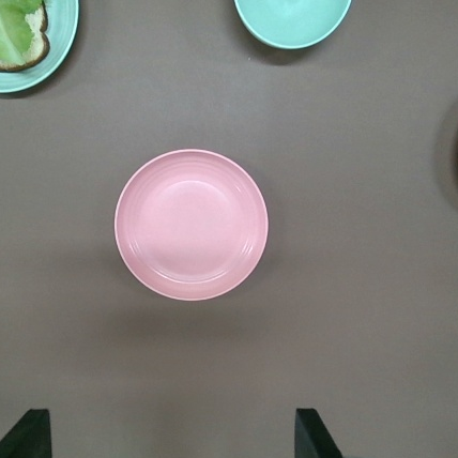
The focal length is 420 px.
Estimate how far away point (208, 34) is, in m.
0.504
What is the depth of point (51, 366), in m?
0.605
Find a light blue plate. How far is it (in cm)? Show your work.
Location: (284, 24)
Edge pixels: (244, 24), (338, 24)
Apparent span = 338 - 244 = 94 px
Actual span ~ 10.5 cm
Distance from the camera = focal length * actual span / apparent span = 420 * 10.5 / 94 = 46.9 cm
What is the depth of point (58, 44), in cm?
49.5
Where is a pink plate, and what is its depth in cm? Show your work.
Location: (191, 227)
Edge pixels: (115, 225), (266, 225)
Apparent span = 266 - 115 = 151 px
Actual span ~ 19.7 cm
Distance from the camera = focal length * actual span / apparent span = 420 * 19.7 / 151 = 54.8 cm
